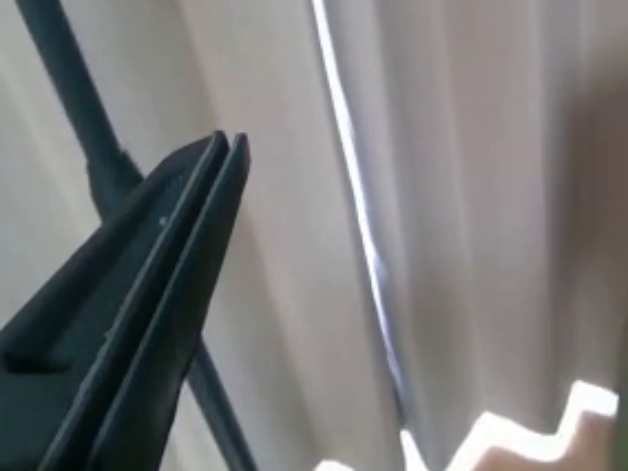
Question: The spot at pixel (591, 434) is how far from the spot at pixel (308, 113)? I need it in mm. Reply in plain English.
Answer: Straight-line distance, the spot at pixel (308, 113) to the spot at pixel (591, 434): 742 millimeters.

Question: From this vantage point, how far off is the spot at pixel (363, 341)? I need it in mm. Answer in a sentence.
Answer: From the viewpoint of this photo, the spot at pixel (363, 341) is 898 millimeters away.

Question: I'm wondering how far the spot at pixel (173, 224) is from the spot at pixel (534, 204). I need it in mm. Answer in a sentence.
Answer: Taking depth into account, the spot at pixel (534, 204) and the spot at pixel (173, 224) are 709 millimeters apart.

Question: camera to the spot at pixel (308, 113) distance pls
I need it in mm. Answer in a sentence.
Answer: From where the picture was taken, the spot at pixel (308, 113) is about 688 millimeters away.

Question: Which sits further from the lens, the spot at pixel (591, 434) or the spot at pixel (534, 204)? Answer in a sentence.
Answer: Out of the spot at pixel (534, 204) and the spot at pixel (591, 434), the one further from the camera is the spot at pixel (591, 434).

